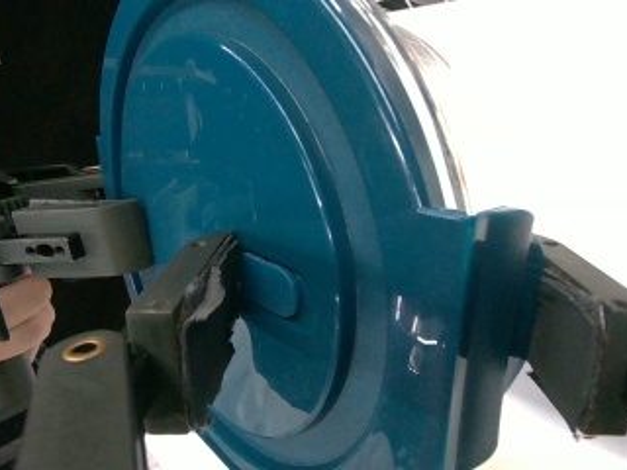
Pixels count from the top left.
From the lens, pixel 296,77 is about 7.4 centimeters away.
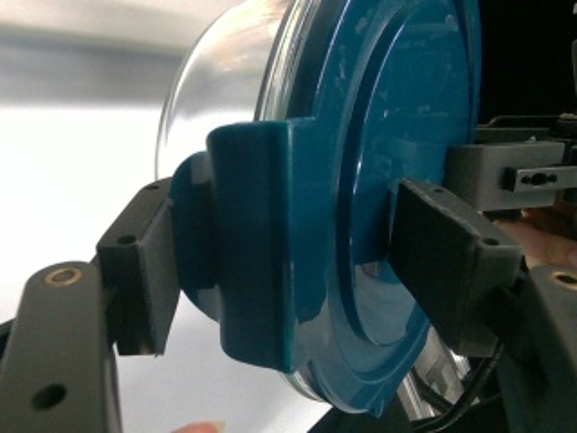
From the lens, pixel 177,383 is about 22.5 centimeters away.
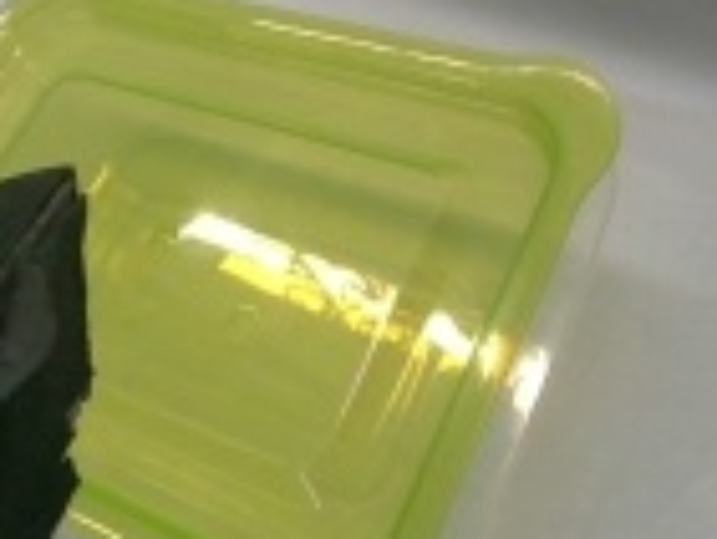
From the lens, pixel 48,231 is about 9.3 centimeters away.
